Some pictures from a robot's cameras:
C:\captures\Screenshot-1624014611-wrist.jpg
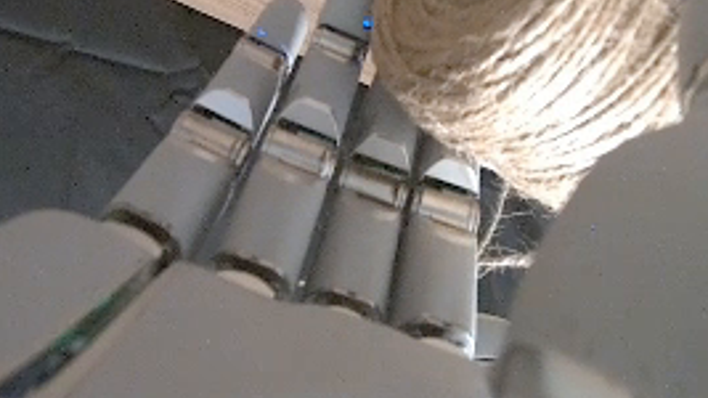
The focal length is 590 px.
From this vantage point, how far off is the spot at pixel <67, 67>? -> Roughly 522 mm.
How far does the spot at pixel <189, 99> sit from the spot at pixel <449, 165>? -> It's about 508 mm.
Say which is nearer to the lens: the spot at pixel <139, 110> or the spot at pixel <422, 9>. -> Should be the spot at pixel <422, 9>.
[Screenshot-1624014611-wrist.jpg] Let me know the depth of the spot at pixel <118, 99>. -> Approximately 547 mm.
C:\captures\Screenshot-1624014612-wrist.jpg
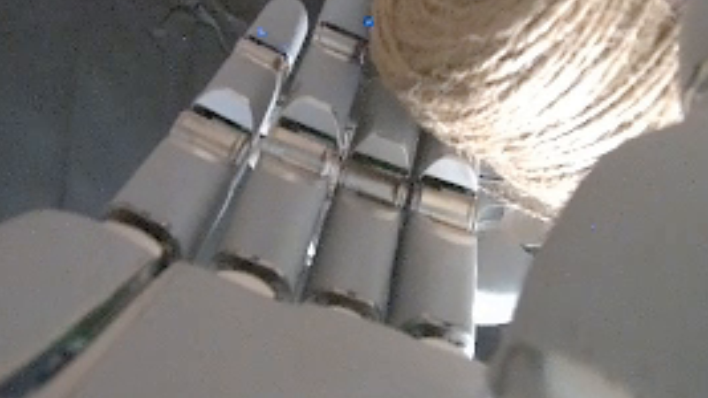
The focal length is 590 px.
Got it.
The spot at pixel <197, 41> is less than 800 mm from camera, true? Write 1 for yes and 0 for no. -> 1
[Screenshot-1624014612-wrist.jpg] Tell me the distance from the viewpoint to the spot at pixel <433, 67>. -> Close to 111 mm.
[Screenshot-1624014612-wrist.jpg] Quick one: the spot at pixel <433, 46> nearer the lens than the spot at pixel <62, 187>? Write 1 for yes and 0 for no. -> 1
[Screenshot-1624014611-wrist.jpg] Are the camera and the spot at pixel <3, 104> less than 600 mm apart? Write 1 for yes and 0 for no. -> 1
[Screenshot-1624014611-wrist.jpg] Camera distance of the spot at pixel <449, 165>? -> Depth: 128 mm.
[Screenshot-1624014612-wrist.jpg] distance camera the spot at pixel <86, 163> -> That's 537 mm.
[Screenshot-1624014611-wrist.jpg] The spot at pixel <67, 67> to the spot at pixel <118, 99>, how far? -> Just about 47 mm.
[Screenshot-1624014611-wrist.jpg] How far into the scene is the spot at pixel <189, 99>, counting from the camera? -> Somewhere near 593 mm.
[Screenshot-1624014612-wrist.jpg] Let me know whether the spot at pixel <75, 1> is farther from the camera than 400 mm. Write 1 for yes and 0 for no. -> 1
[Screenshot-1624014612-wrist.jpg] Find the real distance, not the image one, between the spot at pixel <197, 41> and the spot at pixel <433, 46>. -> The distance is about 532 mm.
